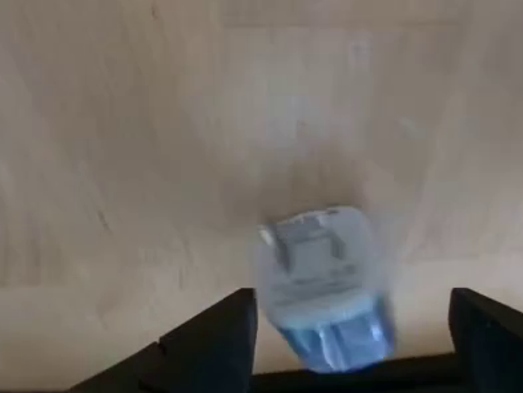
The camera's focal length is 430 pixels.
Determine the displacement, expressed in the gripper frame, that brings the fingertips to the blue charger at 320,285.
Left 8 mm, then up 2 mm, then forward 6 mm.
